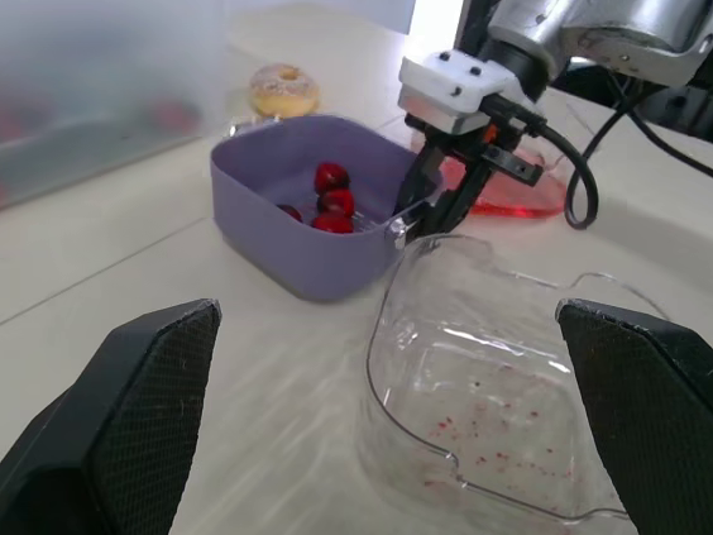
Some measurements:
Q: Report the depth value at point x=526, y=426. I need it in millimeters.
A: About 293 mm.
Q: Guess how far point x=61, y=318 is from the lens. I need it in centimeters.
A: Looks like 30.1 cm.
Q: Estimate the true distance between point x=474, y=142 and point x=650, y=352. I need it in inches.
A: They're about 9.6 in apart.
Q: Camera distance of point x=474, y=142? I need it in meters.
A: Approximately 0.298 m.
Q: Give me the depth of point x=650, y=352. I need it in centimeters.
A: Estimated at 7.3 cm.
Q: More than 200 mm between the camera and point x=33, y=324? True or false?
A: True
